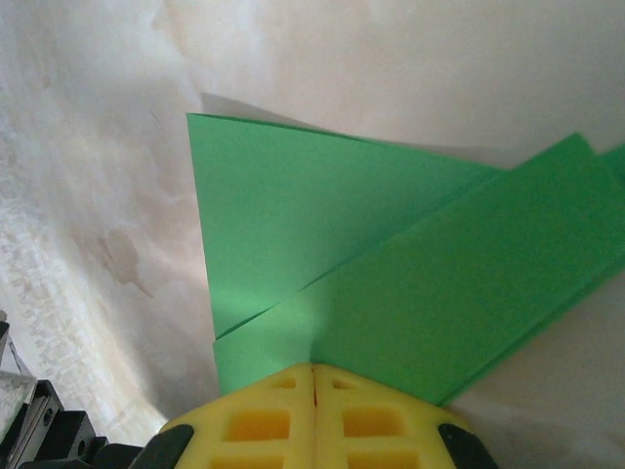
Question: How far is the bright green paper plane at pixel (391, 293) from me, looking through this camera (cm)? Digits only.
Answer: 7.0

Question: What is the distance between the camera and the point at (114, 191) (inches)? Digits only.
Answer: 5.6

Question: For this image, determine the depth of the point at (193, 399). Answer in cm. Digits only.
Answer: 15.3

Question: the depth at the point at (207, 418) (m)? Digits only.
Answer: 0.066

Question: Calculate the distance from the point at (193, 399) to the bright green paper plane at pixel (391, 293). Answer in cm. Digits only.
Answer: 11.7

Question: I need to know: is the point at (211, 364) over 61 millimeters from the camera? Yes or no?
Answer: yes

